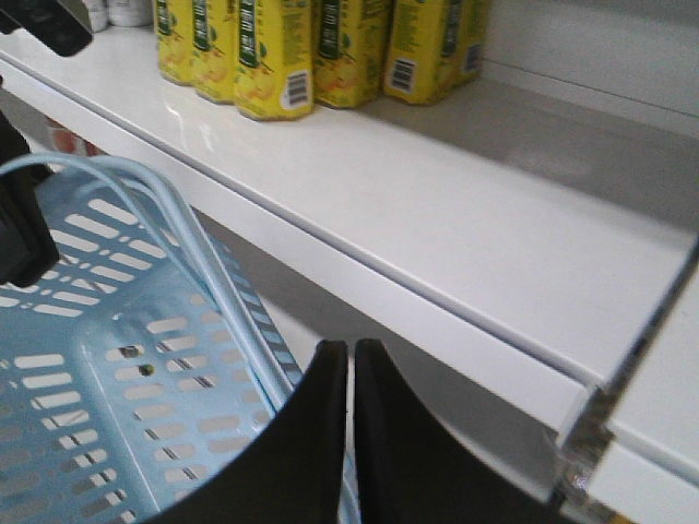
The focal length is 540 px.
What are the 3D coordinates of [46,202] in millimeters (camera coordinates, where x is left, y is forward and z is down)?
(142, 254, -20)

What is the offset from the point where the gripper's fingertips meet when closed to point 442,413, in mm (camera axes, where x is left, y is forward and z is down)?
(-101, 479, 156)

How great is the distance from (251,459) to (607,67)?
21.18 inches

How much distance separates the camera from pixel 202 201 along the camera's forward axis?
16.23 inches

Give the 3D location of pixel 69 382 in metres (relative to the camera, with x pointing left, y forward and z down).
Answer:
(0.189, 0.365, 0.092)

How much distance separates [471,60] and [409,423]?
53.4 cm

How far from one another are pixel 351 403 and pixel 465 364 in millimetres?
80

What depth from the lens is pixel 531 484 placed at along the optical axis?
53.4cm

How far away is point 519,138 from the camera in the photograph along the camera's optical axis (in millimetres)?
472

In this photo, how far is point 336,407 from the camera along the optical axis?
88mm

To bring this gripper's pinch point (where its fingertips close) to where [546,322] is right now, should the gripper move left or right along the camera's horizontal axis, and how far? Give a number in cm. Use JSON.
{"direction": "right", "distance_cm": 10.3}

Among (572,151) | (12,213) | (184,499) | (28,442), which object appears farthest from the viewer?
(572,151)

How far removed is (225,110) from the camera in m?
0.488

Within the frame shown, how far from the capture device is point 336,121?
48.0 cm

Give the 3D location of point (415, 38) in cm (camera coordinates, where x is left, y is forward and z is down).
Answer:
(-5.7, 48.5, -18.5)

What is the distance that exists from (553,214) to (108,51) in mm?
514

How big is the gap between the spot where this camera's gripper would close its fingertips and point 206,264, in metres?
0.093

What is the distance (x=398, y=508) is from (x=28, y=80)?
61.9cm

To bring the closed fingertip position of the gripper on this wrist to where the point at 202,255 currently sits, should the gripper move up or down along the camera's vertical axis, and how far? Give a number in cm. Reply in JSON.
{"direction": "up", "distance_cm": 2.6}

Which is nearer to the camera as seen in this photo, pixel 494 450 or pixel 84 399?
pixel 84 399

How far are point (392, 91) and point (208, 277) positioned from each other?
37.5 cm

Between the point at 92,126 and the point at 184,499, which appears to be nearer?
the point at 184,499

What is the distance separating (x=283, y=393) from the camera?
23.9 cm

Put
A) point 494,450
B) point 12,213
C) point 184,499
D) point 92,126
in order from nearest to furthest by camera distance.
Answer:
1. point 184,499
2. point 12,213
3. point 92,126
4. point 494,450

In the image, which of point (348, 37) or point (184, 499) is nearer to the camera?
point (184, 499)

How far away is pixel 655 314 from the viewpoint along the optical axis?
297mm

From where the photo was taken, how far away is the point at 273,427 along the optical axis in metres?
0.081
